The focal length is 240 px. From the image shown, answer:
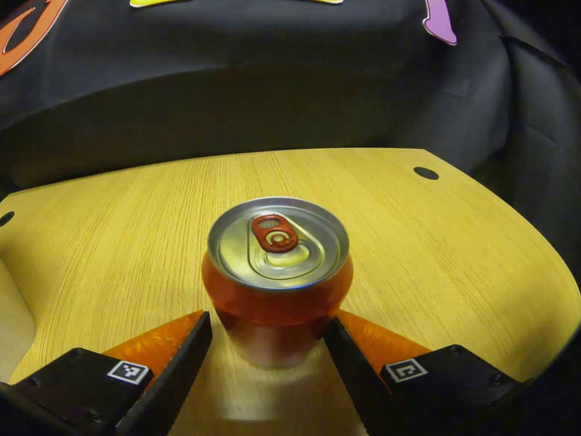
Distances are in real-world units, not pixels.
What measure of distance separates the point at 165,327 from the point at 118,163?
1.216 ft

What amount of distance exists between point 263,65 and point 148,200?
0.285 m

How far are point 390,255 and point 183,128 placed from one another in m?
0.368

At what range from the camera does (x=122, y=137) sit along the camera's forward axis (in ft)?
0.979

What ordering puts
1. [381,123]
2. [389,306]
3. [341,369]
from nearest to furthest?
[341,369] → [389,306] → [381,123]

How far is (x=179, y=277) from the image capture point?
186mm

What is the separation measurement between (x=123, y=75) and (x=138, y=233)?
0.276m

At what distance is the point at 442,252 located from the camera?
0.753 feet

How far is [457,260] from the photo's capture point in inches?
8.65

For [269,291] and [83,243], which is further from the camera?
[83,243]

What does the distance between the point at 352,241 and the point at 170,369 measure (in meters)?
0.210

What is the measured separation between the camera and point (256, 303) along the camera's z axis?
0.080 metres

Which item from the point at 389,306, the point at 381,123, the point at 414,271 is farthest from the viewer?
the point at 381,123

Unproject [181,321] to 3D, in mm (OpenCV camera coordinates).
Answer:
(-64, 71, 118)

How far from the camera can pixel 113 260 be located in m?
0.189

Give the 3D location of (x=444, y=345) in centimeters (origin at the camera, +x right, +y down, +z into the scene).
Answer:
(13.1, 11.8, 13.8)

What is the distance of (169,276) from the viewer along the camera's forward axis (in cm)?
18.5

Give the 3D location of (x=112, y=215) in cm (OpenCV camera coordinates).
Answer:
(-23.1, -0.3, 24.7)

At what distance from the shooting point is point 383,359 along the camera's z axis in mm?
82

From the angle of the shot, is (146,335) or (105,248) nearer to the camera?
(146,335)

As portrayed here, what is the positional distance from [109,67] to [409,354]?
1.574 feet

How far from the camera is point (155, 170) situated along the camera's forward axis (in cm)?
34.6

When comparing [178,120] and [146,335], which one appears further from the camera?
[178,120]
